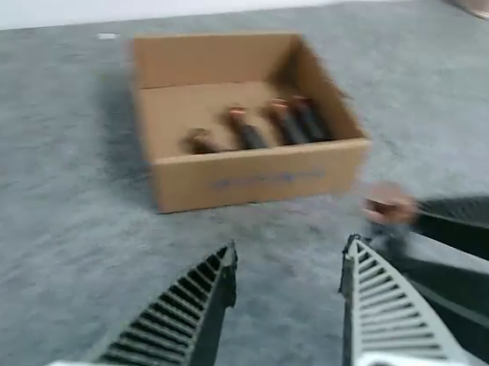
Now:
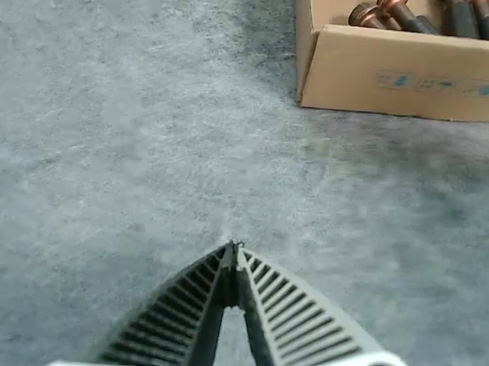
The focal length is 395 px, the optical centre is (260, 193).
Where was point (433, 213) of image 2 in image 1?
[272, 271]
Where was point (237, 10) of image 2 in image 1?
[102, 148]
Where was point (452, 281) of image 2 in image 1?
[292, 317]
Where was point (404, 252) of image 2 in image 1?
[255, 305]
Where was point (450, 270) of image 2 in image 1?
[290, 310]
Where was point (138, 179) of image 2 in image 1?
[33, 303]
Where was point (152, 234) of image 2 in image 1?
[51, 345]
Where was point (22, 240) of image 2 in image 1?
out of view
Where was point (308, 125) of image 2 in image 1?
[171, 226]
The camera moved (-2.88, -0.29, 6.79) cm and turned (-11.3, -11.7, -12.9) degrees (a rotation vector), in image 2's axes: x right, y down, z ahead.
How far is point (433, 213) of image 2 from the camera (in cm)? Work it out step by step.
In image 1: (272, 271)
Lens distortion: small
Without the rotation = (272, 271) rotated by (11.3, 11.7, 12.9) degrees = (344, 203)
Disparity in x = 344 - 433 = -89 px
Pixels from centre = 344 - 260 = 84 px
Depth = (focal length × move right - pixels from centre × move ahead) / disparity = (395 × (-2.88) - 84 × 6.79) / (-89) = (-1137.6 - 570.36) / (-89) = -1707.96 / (-89) = 19.2 cm
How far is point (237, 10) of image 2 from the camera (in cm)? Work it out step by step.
In image 1: (102, 148)
Lens distortion: small
Without the rotation = (102, 148) rotated by (11.3, 11.7, 12.9) degrees = (206, 46)
Disparity in y = 46 - 10 = 36 px
Pixels from centre = 46 - 193 = -147 px
Depth = (focal length × move down - pixels from centre × move ahead) / disparity = (395 × (-0.29) - (-147) × 6.79) / 36 = (-114.55 - (-998.13)) / 36 = 883.58 / 36 = 24.5 cm
